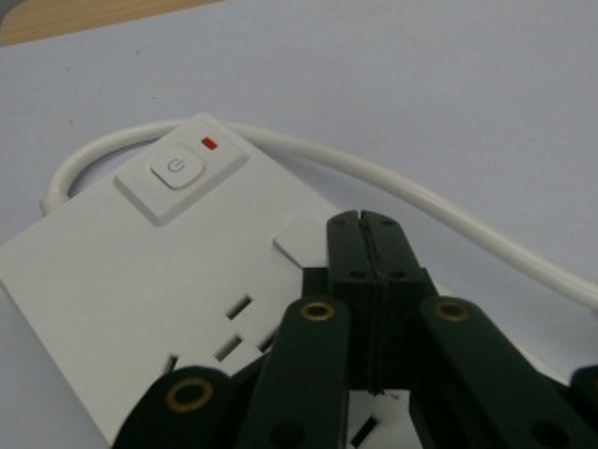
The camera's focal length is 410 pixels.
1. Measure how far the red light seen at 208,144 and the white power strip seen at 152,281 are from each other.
Approximately 5.1 cm.
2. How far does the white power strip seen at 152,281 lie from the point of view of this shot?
Approximately 11.7 cm.
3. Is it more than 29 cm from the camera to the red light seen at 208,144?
No.
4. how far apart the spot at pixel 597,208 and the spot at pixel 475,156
Approximately 4.9 cm.
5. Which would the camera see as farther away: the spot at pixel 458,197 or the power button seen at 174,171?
The spot at pixel 458,197.
